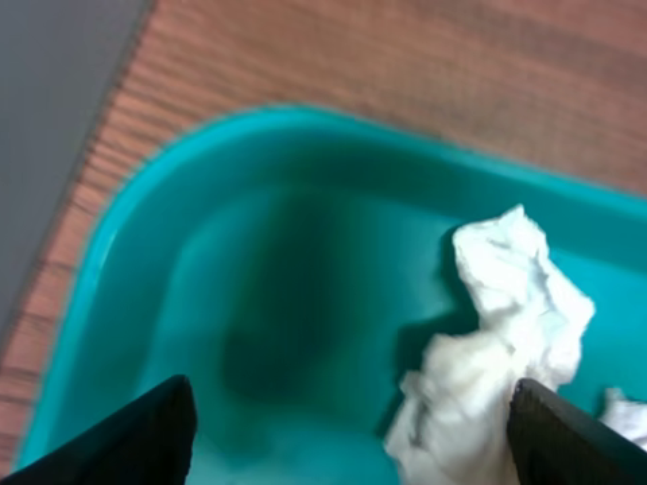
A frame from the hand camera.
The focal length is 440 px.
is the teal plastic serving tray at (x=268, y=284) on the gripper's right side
no
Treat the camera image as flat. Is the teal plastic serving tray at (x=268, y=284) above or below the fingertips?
above
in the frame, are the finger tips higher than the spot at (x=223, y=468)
yes
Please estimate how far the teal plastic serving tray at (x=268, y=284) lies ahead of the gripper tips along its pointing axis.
26 millimeters
